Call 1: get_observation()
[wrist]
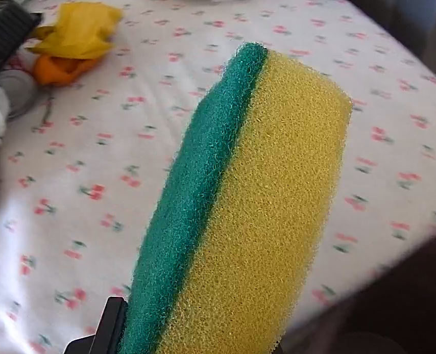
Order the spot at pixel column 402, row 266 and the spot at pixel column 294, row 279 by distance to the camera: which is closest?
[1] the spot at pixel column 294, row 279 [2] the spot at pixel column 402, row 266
[1] the spot at pixel column 294, row 279
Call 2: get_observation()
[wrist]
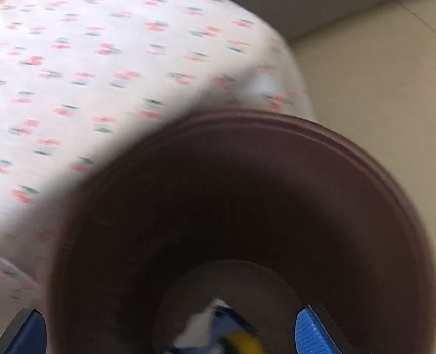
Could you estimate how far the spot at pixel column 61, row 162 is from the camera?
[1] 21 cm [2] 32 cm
[1] 21 cm
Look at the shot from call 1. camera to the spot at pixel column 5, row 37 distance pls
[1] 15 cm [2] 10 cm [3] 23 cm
[3] 23 cm
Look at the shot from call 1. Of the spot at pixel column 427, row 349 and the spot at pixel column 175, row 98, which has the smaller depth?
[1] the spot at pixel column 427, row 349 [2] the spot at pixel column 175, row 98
[2] the spot at pixel column 175, row 98
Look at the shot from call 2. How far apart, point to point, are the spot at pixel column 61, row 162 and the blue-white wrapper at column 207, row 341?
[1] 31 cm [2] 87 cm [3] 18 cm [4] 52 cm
[1] 31 cm
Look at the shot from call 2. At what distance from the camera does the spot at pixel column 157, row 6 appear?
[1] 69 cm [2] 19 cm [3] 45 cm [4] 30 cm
[4] 30 cm
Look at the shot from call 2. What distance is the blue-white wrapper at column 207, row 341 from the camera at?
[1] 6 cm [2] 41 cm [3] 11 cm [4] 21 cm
[2] 41 cm
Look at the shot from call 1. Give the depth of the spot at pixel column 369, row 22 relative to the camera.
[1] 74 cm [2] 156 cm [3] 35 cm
[3] 35 cm
